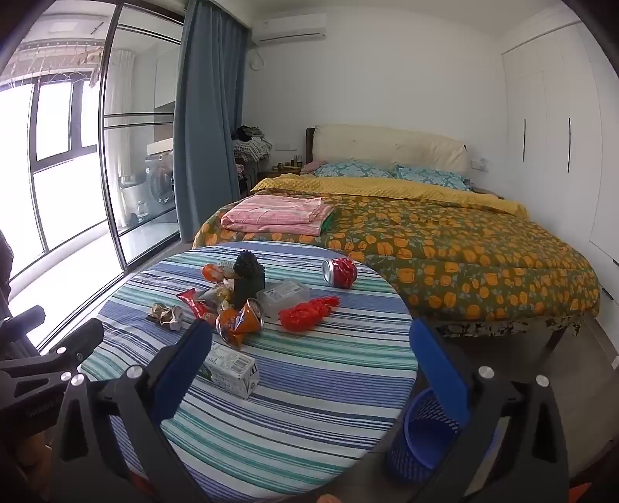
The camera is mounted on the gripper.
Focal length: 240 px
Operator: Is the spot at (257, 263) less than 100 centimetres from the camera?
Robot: Yes
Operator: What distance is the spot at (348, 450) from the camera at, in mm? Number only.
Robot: 199
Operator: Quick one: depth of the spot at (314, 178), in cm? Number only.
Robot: 141.9
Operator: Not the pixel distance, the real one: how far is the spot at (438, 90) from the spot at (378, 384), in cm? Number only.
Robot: 283.9
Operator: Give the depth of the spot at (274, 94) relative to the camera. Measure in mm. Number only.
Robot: 2274
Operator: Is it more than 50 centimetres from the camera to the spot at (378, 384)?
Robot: No
